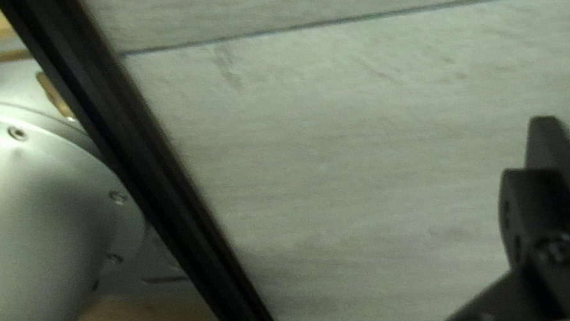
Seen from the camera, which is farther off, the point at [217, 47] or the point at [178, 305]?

the point at [178, 305]

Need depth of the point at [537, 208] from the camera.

129mm

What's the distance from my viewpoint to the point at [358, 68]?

299mm

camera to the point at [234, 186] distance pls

370mm

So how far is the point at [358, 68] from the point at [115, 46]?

109mm

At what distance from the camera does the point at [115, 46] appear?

318mm

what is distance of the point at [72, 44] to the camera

306mm

